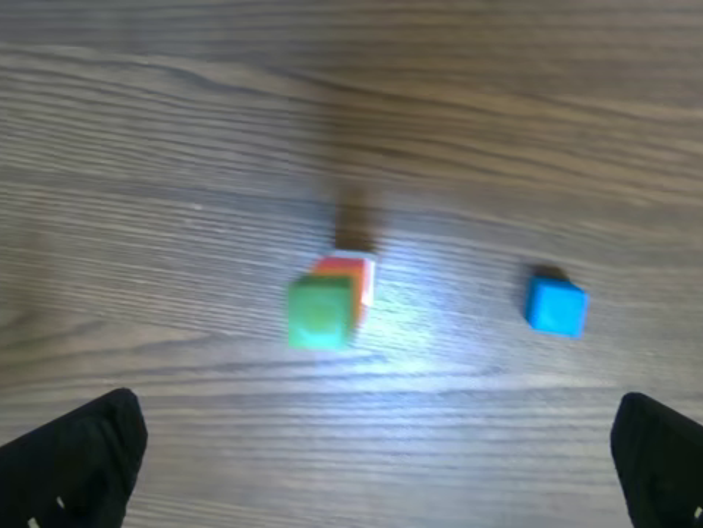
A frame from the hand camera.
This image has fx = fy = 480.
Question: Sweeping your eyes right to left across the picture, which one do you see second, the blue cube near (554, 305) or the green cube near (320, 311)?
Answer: The green cube.

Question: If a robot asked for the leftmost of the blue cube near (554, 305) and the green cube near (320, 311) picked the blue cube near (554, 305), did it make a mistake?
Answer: Yes.

